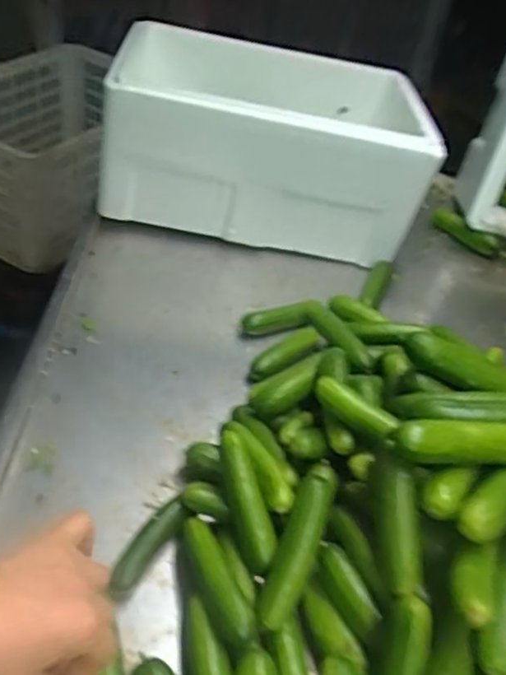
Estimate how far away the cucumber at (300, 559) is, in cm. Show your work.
Opposite edges: (328, 466), (268, 631)
True span ~ 14.4 cm
Span in the image = sqrt((328 - 268)**2 + (631 - 466)**2) = 176 px
Focal length ~ 610 px
Distance from the camera = focal length * true span / span in the image = 610 * 14.4 / 176 = 49.9 cm
